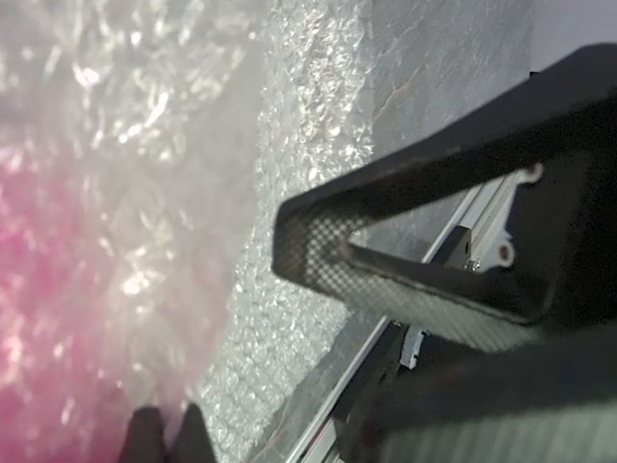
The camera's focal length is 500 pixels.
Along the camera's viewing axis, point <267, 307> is 24.7 cm out.
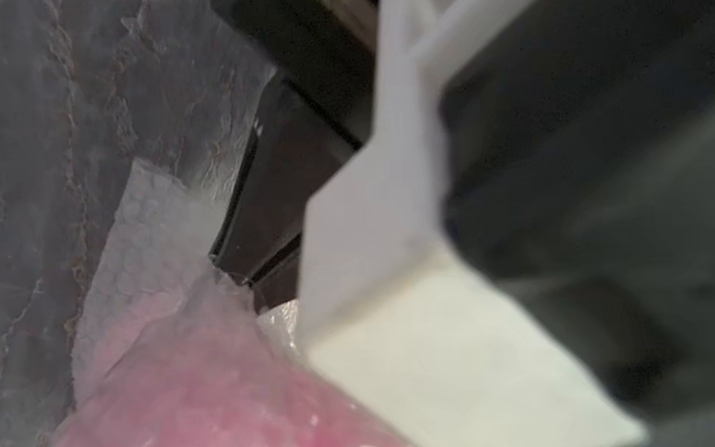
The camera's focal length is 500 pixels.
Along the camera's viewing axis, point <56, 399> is 19.5 cm out.
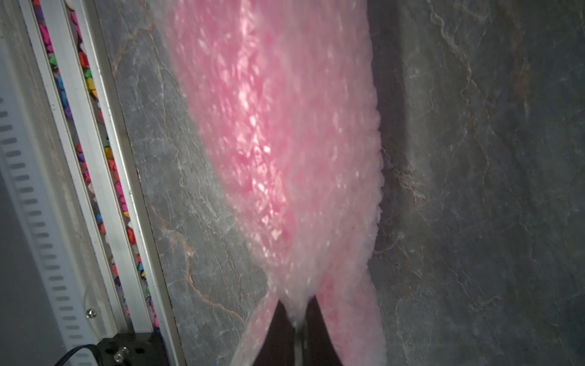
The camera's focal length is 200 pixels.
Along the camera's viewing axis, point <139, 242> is 19.3 cm out.
